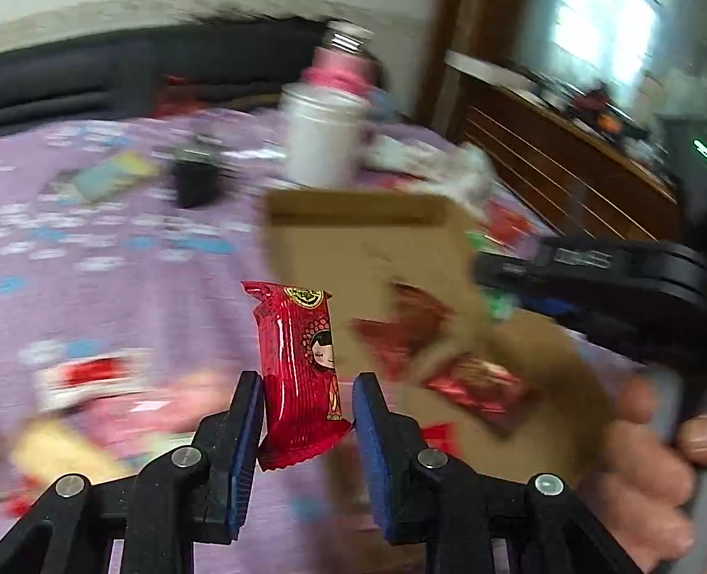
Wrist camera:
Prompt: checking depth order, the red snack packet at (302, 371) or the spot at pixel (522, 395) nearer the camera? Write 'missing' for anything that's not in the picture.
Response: The red snack packet at (302, 371), by the look of it.

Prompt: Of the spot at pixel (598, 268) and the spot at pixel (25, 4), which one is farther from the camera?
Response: The spot at pixel (25, 4) is further away.

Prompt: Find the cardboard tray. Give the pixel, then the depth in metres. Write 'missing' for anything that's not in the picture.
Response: (376, 237), 0.377 m

